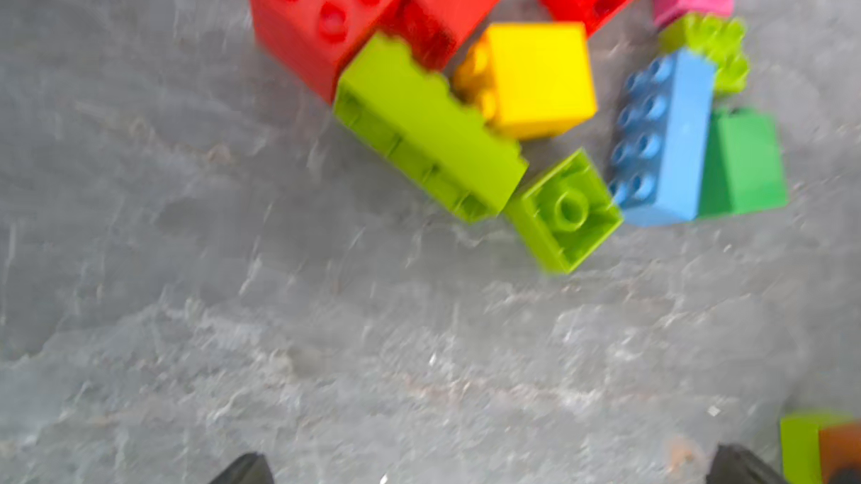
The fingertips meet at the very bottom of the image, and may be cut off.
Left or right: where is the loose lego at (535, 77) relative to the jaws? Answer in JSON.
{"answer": "right"}
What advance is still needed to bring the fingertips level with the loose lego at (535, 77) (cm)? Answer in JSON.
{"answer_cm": 10.7}
